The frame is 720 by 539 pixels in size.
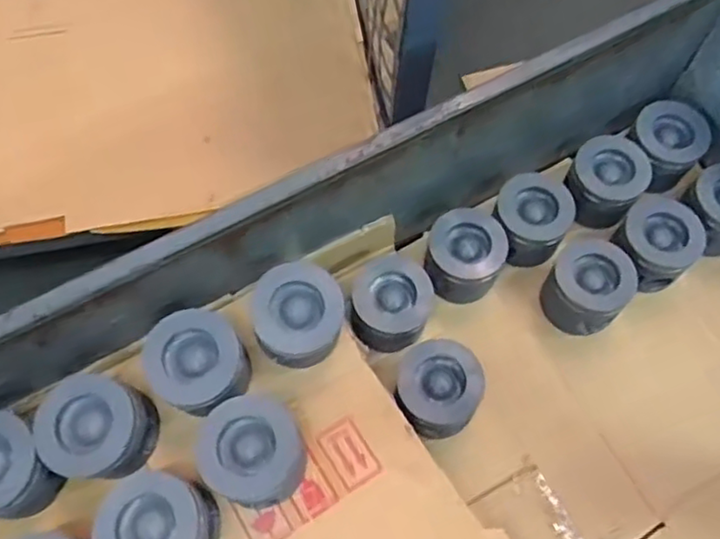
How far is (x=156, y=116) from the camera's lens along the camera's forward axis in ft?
4.092

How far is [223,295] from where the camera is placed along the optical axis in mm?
701

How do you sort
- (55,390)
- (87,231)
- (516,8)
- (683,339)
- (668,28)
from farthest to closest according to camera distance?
1. (516,8)
2. (87,231)
3. (683,339)
4. (668,28)
5. (55,390)

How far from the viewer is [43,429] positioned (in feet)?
1.945

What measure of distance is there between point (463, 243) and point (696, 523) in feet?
1.281

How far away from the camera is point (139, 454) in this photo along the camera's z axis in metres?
0.632

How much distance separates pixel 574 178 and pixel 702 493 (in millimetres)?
382

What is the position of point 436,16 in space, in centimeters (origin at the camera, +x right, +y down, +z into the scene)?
(9.6, -32.0, 84.4)

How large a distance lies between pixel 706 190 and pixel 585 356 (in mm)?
241

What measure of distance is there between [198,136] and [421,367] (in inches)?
27.05

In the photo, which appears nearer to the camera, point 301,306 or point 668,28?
point 301,306

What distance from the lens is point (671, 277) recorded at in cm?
78.0

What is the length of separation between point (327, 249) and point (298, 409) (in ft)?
0.557

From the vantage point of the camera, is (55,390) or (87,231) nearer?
(55,390)

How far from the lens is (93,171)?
1159mm

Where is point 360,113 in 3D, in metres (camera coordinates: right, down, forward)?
(0.001, -0.294, 1.255)

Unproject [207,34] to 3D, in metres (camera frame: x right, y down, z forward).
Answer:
(-0.313, -0.482, 1.367)

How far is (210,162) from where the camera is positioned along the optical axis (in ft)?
3.824

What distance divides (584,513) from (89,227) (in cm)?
87.1

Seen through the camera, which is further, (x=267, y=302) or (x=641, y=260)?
(x=641, y=260)

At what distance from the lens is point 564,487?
726 mm

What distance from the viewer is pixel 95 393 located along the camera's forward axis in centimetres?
60.1

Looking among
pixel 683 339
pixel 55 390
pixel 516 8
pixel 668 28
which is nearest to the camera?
pixel 55 390
